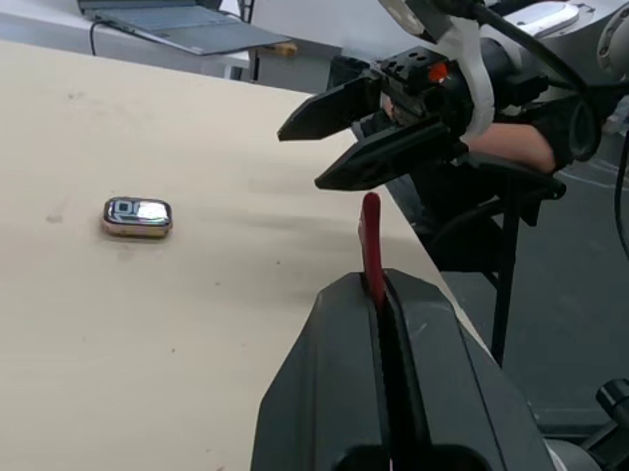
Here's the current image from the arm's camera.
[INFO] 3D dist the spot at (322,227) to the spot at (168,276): 12 cm
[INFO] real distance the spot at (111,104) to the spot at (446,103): 33 cm
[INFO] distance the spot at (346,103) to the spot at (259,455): 32 cm
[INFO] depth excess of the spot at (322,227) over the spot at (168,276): 8 cm
